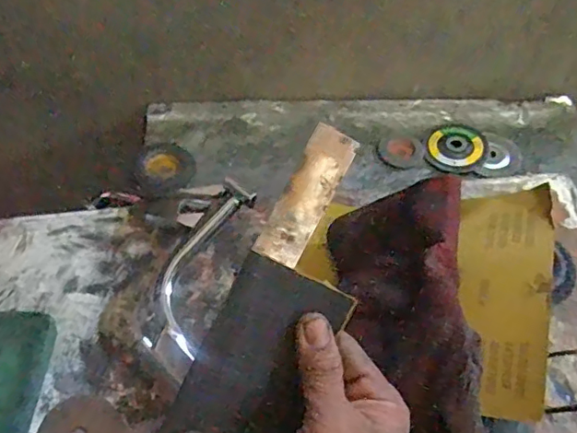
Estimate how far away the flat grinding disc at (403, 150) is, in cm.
77.2
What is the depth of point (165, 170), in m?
0.728
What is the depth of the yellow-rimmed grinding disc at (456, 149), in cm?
76.8
